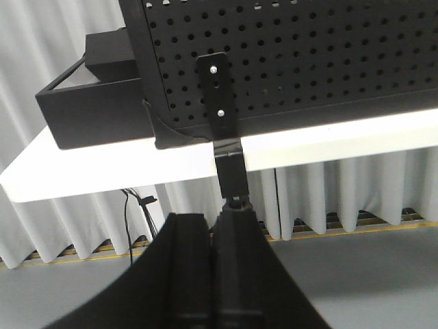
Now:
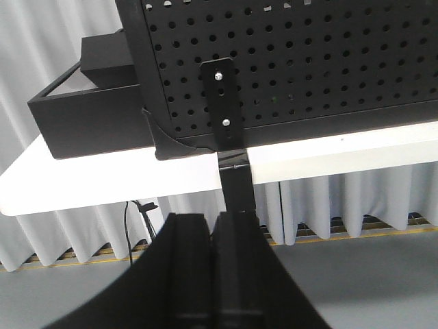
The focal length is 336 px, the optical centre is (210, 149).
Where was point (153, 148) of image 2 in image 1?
[153, 138]
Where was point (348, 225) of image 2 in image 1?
[343, 220]
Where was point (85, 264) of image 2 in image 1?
[85, 260]
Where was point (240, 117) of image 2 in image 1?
[234, 108]
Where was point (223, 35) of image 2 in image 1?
[217, 32]
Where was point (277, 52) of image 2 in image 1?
[267, 47]
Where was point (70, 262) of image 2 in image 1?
[70, 258]
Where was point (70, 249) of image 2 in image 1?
[71, 246]
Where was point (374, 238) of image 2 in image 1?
[368, 234]
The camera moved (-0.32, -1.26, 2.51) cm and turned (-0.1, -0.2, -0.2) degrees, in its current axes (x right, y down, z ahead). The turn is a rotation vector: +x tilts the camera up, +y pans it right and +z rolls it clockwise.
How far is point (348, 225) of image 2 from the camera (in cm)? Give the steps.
Same point in image 1: (343, 220)
Lens distortion: small
Corrected for the turn = (343, 220) rotated by (0.1, 0.2, 0.2) degrees = (344, 220)
Shift in y = 220 − 225 = -5 px, too small to triangulate
Depth ≈ 129.1 cm
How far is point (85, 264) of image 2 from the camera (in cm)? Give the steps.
Same point in image 1: (85, 260)
Lens distortion: small
Corrected for the turn = (85, 260) rotated by (0.1, 0.2, 0.2) degrees = (86, 259)
Shift in y = 259 − 264 = -5 px, too small to triangulate
Depth ≈ 141.6 cm
